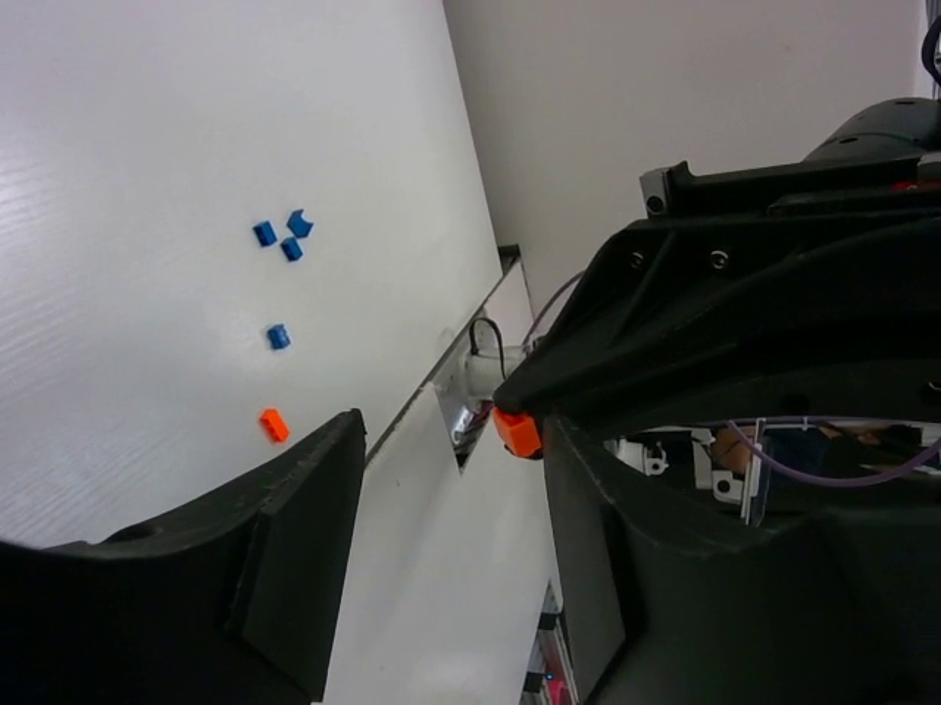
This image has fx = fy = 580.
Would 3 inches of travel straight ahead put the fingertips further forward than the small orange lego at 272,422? no
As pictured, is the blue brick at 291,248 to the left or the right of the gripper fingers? left
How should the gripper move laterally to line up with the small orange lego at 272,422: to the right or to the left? left
